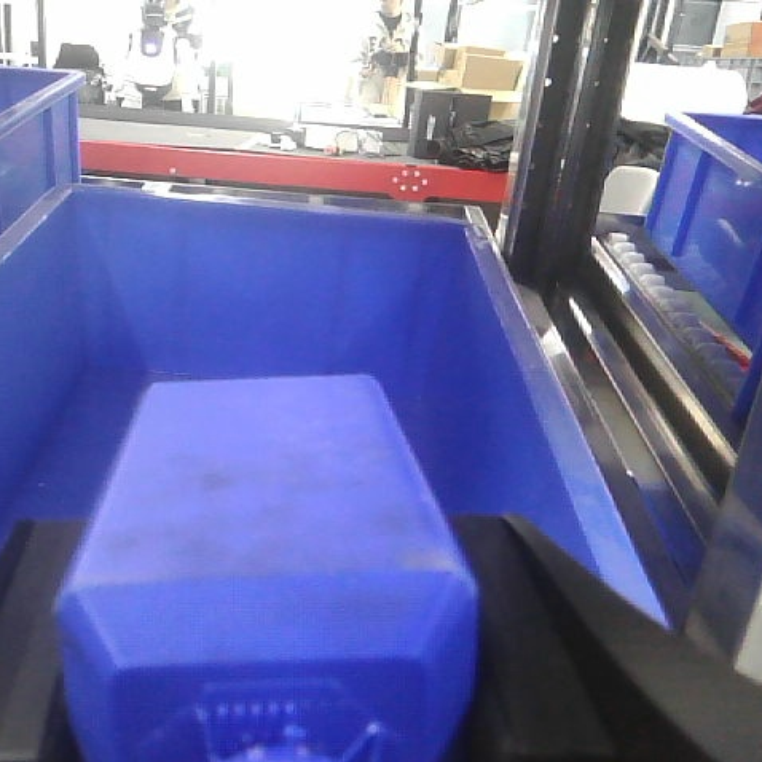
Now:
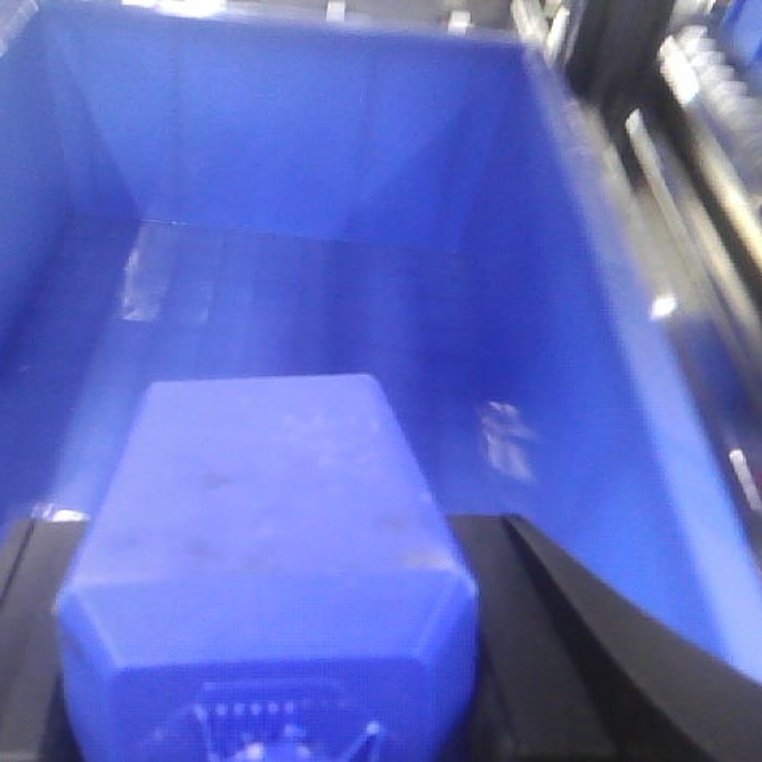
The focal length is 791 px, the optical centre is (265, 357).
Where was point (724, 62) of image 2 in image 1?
[644, 261]
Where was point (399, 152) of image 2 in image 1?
[368, 311]
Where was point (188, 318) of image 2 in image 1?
hidden
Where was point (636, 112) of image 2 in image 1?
[573, 298]
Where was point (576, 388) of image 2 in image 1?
[516, 474]
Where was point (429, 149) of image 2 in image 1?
[393, 308]
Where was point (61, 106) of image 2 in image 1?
[86, 272]
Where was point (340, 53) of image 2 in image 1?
[317, 231]
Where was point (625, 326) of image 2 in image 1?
[546, 412]
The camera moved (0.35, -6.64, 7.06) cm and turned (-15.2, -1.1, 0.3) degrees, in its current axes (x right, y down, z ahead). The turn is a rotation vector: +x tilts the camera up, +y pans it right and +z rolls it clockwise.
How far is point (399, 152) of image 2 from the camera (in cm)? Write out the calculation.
In image 1: (368, 311)
Lens distortion: small
With the camera's turn undone = (368, 311) rotated by (15.2, 1.1, -0.3) degrees = (389, 91)
Shift in y = 91 − 152 = -61 px
Pixels from centre = 91 − 357 = -266 px
Depth = (focal length × move down − pixels from centre × move ahead) ÷ shift = (791 × (-6.64) − (-266) × 7.06) ÷ (-61) = (-5252.24 − (-1877.96)) ÷ (-61) = -3374.28 ÷ (-61) = 55.3 cm
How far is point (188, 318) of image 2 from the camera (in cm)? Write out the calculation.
In image 1: hidden, so can't triangulate
Estimated depth ≈ 54.9 cm
